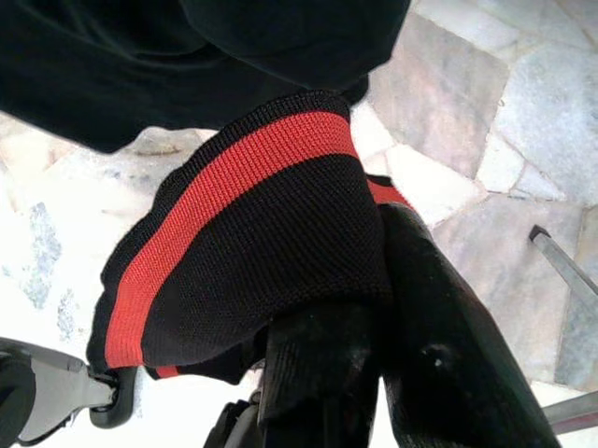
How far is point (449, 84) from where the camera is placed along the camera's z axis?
766 millimetres

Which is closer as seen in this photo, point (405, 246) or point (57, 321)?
point (405, 246)

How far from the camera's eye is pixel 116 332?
0.332 feet

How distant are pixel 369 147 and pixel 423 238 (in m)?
0.694

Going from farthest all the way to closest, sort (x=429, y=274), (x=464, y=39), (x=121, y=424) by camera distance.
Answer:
(x=464, y=39) → (x=121, y=424) → (x=429, y=274)

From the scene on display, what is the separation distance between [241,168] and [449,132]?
76.1 cm

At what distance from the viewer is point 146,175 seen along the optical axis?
0.726 m

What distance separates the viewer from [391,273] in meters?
0.064

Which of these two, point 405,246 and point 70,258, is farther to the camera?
point 70,258

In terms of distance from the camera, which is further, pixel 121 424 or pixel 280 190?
pixel 121 424

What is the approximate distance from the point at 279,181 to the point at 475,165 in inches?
29.80

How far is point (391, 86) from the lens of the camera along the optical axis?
30.10 inches

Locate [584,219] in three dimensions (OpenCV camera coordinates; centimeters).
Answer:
(53.4, -0.2, 71.6)

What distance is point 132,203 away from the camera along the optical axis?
0.717m

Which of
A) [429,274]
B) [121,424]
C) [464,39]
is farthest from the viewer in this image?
[464,39]

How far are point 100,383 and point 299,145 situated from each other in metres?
0.647

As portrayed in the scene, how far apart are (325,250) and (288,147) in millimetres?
20

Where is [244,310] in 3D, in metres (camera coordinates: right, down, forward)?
(-0.010, 0.015, 0.064)

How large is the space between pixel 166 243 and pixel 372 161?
687 mm

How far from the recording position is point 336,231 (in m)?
0.061

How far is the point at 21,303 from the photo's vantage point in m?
0.691

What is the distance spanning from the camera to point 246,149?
6.7 cm

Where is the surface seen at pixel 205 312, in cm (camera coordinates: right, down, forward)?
(-1.8, 1.8, 7.3)
